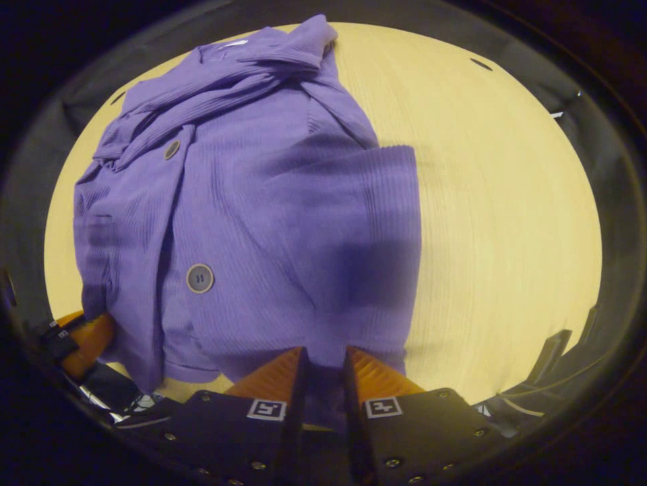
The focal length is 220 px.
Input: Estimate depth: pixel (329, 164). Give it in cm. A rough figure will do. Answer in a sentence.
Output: Pixel (329, 164) sits about 11 centimetres away.
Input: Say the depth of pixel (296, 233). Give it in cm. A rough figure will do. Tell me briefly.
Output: Roughly 11 centimetres from the viewpoint.
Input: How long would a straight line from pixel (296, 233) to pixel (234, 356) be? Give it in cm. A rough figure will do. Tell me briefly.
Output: Around 9 centimetres, point to point.
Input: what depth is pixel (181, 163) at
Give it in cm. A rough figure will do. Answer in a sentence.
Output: It's about 11 centimetres away.
